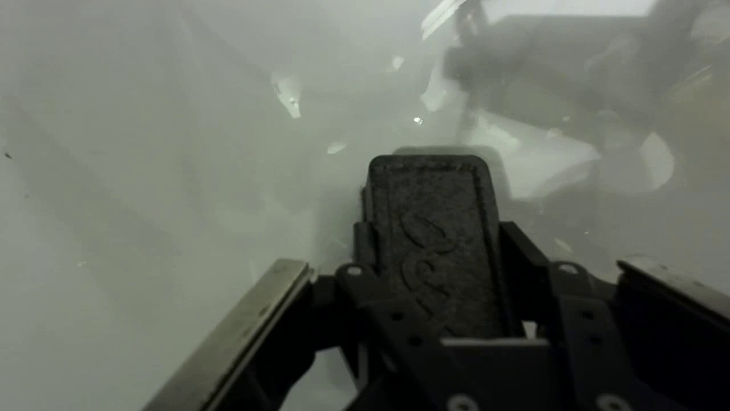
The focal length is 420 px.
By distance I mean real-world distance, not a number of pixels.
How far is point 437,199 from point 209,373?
0.106 meters

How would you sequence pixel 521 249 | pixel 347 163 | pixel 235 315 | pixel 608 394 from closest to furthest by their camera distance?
1. pixel 608 394
2. pixel 235 315
3. pixel 521 249
4. pixel 347 163

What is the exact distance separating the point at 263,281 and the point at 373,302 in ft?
0.109

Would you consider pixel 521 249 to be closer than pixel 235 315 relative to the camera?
No

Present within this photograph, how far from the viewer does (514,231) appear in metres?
0.154

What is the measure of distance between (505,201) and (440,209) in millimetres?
63

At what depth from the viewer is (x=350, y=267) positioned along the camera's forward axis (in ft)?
0.405

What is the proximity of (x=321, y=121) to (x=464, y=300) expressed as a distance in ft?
0.389

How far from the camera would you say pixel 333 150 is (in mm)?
211

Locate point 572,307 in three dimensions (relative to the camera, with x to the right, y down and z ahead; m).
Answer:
(0.050, 0.024, 0.100)

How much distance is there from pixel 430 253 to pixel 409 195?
0.025 meters

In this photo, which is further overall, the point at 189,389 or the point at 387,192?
the point at 387,192

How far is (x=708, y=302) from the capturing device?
10.6 centimetres

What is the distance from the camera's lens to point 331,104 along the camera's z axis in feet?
0.710

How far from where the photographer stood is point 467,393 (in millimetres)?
72

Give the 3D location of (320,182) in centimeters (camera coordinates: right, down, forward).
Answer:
(-2.2, -1.1, 20.6)

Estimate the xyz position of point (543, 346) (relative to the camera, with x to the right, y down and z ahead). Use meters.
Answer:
(0.041, 0.033, 0.097)

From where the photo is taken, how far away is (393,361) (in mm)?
83

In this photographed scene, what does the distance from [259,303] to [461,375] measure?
53mm

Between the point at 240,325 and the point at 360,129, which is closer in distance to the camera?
the point at 240,325

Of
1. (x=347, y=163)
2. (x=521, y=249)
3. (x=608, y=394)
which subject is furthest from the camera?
(x=347, y=163)

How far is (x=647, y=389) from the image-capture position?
7.5cm

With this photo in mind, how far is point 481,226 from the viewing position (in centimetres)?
15.9
